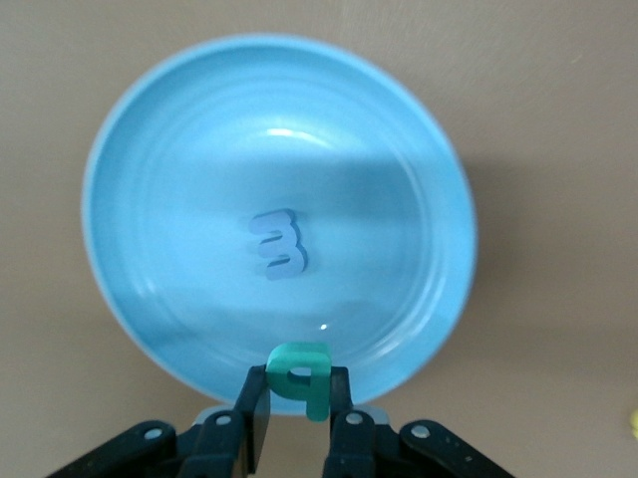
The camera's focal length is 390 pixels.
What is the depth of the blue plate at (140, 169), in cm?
19.4
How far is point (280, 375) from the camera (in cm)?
15.0
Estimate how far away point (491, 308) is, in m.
0.218
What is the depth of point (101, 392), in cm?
27.1
